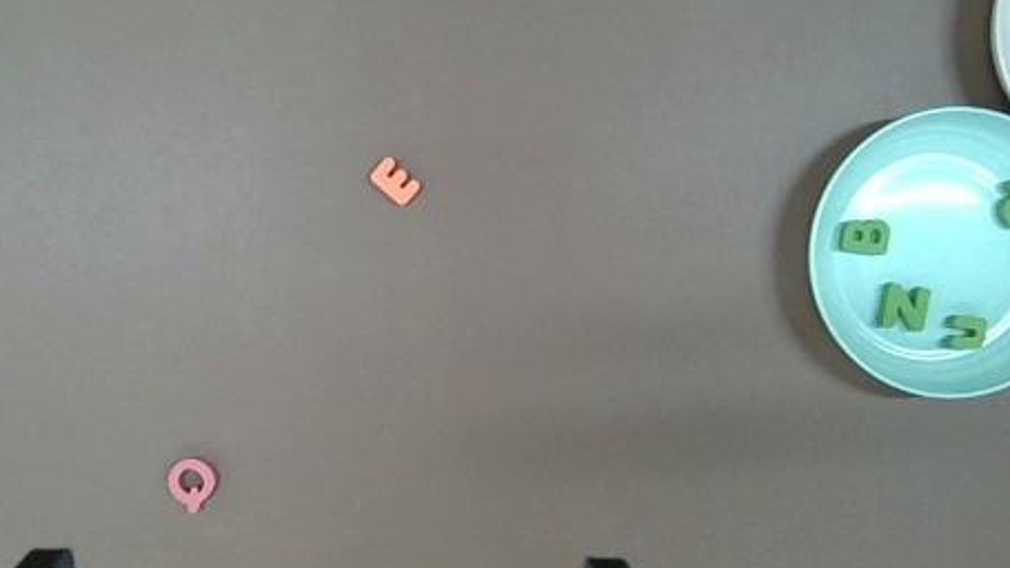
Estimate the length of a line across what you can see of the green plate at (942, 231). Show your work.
Real size: about 19.8 cm
Edge pixels: (947, 107), (947, 398)
Size in the image = 398 - 107 = 291 px
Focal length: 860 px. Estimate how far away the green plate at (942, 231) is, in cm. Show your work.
Distance from the camera = focal length * real size / size in the image = 860 * 19.8 / 291 = 58.5 cm
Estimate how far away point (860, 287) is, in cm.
60.2
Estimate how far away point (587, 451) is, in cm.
61.3
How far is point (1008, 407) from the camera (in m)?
0.610
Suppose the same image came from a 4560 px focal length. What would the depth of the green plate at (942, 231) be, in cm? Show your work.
Distance from the camera = focal length * real size / size in the image = 4560 * 19.8 / 291 = 310.3 cm
